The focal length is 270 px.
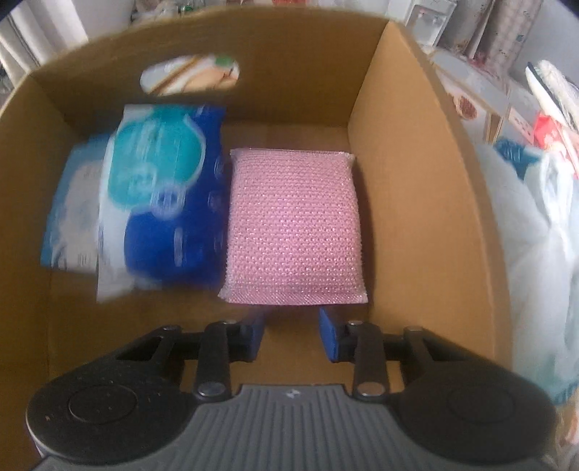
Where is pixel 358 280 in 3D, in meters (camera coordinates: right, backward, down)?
(0.040, -0.159, 0.020)

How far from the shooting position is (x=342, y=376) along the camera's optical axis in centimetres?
17.2

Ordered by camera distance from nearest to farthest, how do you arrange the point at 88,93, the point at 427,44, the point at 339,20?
1. the point at 339,20
2. the point at 88,93
3. the point at 427,44

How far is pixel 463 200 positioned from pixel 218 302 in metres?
0.162

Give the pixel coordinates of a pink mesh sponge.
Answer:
(293,225)

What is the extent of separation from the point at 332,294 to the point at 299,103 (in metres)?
0.154

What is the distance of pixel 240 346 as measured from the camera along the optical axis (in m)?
0.095

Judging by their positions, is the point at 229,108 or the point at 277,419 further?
the point at 229,108

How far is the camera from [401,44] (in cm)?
11.1

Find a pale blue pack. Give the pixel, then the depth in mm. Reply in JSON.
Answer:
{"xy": [72, 203], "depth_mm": 161}

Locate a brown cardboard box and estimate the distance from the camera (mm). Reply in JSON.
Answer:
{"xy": [409, 181], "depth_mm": 126}

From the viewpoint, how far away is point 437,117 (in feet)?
0.313

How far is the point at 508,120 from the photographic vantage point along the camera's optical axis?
10.61 inches

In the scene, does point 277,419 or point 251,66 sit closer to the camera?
point 277,419

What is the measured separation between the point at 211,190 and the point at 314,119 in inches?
4.77

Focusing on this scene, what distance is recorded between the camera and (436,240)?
0.344 feet

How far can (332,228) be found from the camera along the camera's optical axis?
0.159 meters

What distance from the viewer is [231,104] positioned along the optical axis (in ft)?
0.657

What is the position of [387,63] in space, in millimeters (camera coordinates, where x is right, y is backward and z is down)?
(59, -131, -114)

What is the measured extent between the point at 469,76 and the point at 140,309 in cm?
51.6
